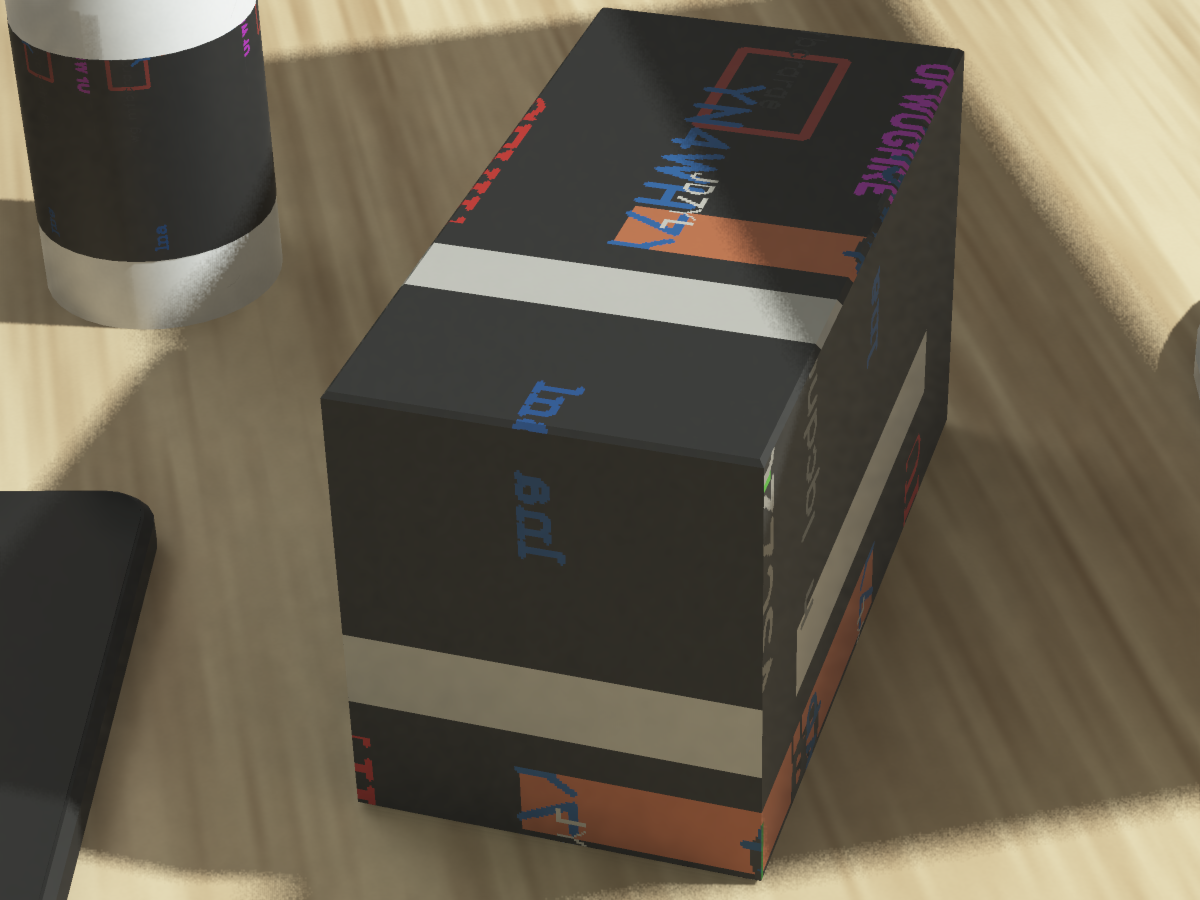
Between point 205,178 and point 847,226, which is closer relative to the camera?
point 847,226

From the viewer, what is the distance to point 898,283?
0.47 m

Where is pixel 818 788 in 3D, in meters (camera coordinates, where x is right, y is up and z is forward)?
(0.033, -0.051, 0.451)

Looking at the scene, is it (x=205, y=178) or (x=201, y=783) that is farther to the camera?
(x=205, y=178)

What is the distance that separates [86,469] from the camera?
52.8 cm

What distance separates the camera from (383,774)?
1.460 feet

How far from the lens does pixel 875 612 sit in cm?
48.7

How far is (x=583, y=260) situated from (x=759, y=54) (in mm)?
72

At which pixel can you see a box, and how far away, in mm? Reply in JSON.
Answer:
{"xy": [648, 437], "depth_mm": 397}

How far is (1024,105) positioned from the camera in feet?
2.08

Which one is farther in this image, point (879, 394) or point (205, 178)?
point (205, 178)

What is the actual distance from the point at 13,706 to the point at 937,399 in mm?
169

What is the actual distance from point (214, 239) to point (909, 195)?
155mm

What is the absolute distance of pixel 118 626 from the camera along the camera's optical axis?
47.7 cm

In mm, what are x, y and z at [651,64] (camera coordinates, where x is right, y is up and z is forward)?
(8, 64, 489)

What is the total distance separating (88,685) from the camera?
0.46m

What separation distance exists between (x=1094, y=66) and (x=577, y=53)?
0.629 ft

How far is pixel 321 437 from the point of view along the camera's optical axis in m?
0.53
